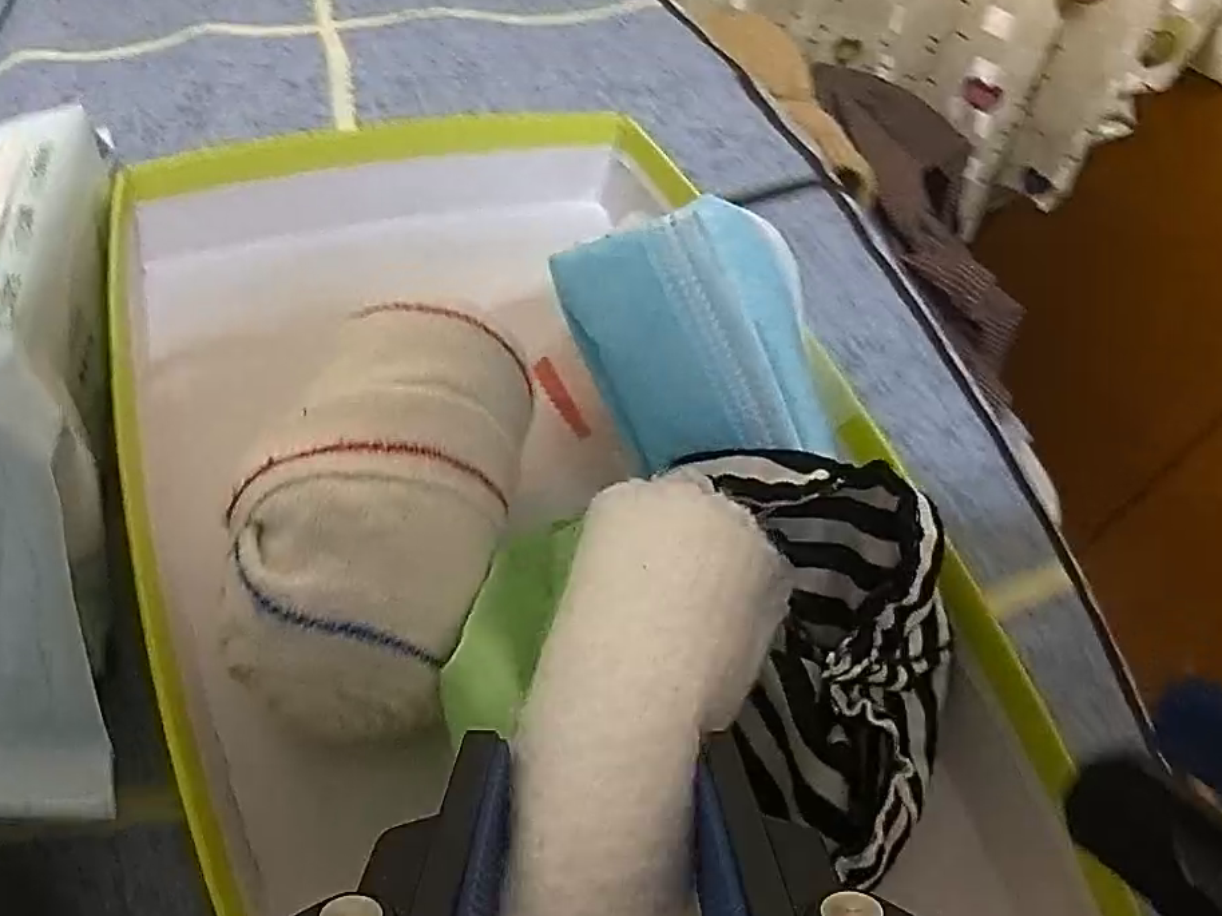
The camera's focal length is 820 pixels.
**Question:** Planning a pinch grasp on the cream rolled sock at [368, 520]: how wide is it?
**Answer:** 4.4 cm.

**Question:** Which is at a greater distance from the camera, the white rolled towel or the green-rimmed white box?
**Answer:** The green-rimmed white box.

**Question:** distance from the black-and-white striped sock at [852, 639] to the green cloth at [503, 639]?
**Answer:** 6.2 cm.

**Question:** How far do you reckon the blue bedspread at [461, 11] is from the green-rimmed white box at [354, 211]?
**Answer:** 17.7 cm.

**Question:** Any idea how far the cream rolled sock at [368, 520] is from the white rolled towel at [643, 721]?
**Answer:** 5.2 cm.

